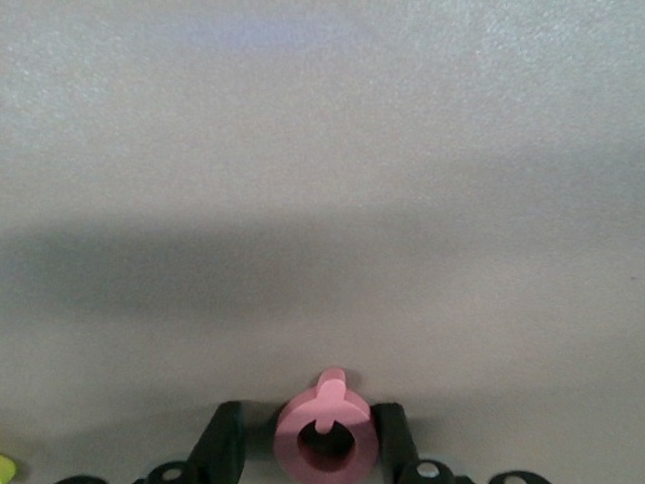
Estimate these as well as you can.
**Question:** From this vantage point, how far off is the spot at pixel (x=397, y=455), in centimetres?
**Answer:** The z-distance from the camera to the spot at pixel (x=397, y=455) is 12.2 cm.

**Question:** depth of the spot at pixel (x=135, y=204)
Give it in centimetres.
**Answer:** Measured from the camera, the spot at pixel (x=135, y=204) is 14.2 cm away.

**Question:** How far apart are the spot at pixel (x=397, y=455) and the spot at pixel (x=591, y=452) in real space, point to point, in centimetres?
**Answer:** The spot at pixel (x=591, y=452) lies at a distance from the spot at pixel (x=397, y=455) of about 7.3 cm.

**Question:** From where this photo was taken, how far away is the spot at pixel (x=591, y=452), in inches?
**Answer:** The spot at pixel (x=591, y=452) has a depth from the camera of 5.9 in.

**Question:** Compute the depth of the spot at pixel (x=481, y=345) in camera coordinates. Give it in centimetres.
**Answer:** The distance from the camera to the spot at pixel (x=481, y=345) is 14.4 cm.

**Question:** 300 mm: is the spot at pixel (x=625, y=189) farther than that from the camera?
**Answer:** nope

